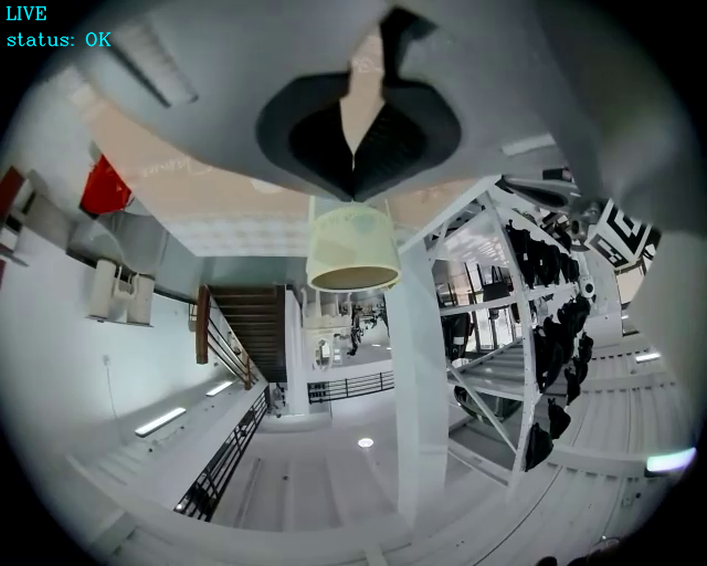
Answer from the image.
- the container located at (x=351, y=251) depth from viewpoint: 23.7 centimeters
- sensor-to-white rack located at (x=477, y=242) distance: 92.4 centimeters
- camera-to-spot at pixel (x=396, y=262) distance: 26.5 centimeters
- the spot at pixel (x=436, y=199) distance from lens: 35.3 centimeters
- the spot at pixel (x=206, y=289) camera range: 228.5 centimeters
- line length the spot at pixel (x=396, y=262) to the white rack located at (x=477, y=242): 103.0 centimeters
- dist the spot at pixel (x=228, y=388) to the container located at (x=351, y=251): 546.9 centimeters
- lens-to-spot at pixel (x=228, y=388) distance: 345.6 centimeters
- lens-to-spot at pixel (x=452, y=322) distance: 89.3 centimeters
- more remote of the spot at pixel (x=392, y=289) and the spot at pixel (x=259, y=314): the spot at pixel (x=259, y=314)
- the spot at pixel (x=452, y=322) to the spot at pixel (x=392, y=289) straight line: 41.6 centimeters
